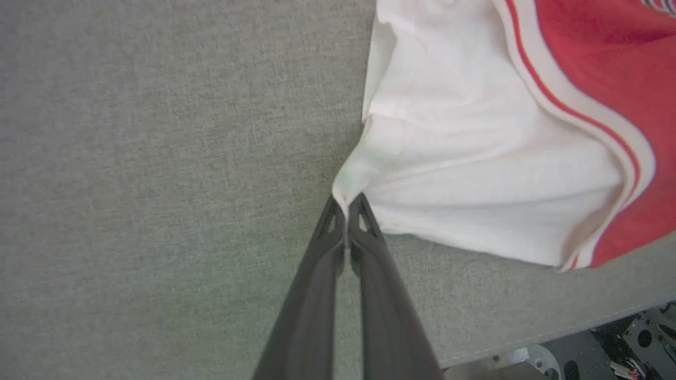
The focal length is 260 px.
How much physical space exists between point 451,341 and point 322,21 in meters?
0.163

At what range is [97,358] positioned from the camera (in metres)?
0.110

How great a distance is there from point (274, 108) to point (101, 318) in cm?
12.2

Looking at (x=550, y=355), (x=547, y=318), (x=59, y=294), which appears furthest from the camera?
(x=550, y=355)

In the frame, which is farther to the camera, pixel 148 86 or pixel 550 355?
pixel 550 355

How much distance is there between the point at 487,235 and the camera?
0.122 meters

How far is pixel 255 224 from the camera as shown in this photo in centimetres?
11.1

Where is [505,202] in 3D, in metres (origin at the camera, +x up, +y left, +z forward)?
(-0.010, -0.077, 0.116)

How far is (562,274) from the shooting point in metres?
0.127

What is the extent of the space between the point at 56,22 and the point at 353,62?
139 mm

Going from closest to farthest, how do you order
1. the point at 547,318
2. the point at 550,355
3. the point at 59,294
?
the point at 59,294
the point at 547,318
the point at 550,355

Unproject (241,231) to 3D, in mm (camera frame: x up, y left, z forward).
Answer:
(-22, 41, 111)

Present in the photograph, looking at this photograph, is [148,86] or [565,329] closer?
[148,86]

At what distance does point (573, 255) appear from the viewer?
0.126 m

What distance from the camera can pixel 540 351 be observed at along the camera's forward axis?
0.311m

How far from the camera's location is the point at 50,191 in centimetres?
10.8

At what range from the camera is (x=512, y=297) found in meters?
0.124

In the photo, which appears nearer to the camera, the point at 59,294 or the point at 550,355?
the point at 59,294

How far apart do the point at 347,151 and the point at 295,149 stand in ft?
0.074

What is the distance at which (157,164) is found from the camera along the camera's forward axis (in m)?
0.109

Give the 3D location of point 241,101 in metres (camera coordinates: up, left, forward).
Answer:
(0.034, 0.041, 0.111)

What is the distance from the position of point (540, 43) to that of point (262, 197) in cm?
14.9

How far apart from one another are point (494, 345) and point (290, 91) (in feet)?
0.521
